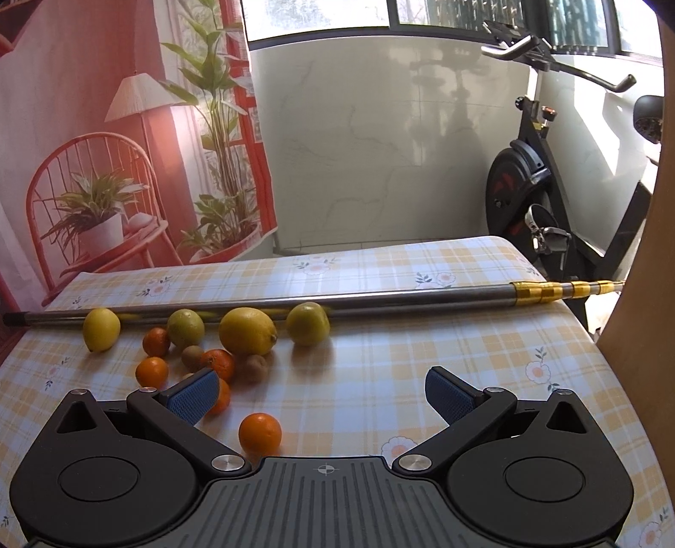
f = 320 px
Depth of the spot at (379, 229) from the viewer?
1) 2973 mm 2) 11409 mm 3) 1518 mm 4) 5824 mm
3)
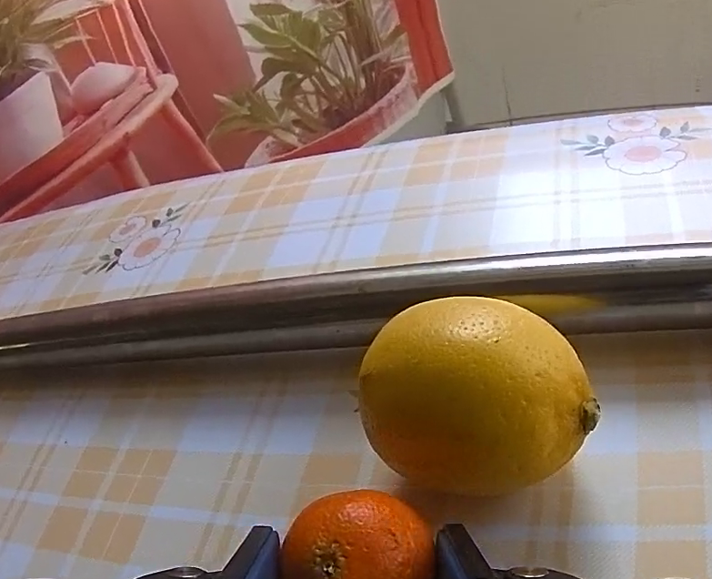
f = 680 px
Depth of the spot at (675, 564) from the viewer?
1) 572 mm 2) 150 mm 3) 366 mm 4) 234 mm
2)
